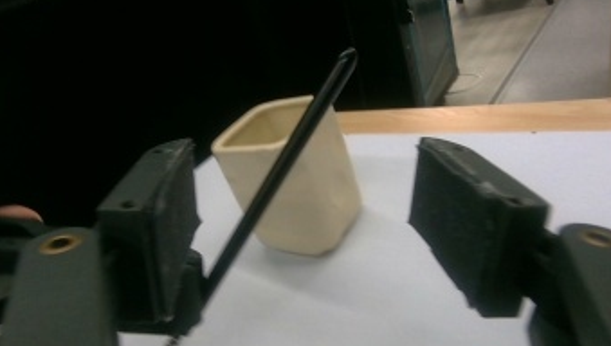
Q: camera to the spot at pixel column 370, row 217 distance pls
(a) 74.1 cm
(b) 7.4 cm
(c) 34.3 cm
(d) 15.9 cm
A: c
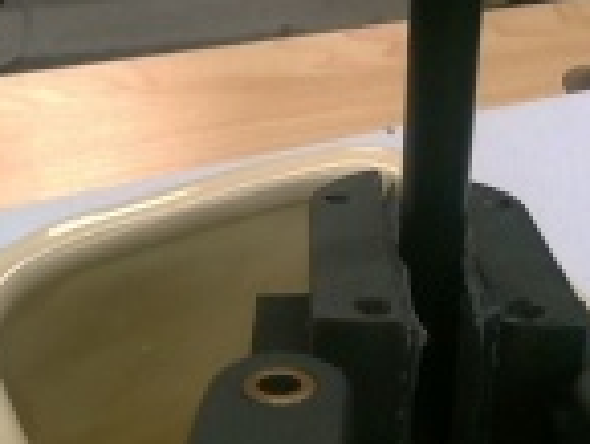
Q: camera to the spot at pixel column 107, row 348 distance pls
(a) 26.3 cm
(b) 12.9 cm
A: b
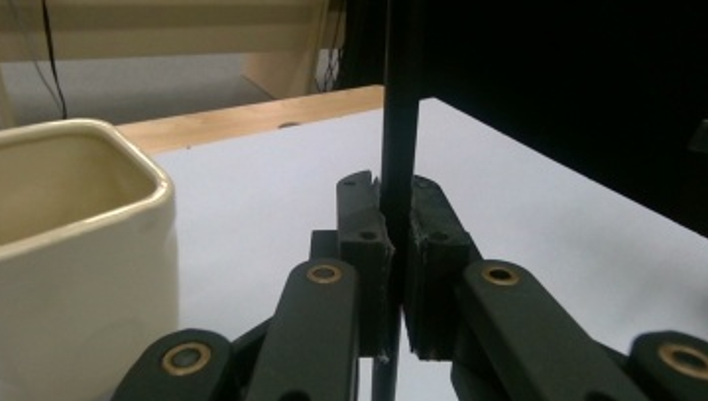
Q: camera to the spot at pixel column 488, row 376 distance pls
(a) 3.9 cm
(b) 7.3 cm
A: b
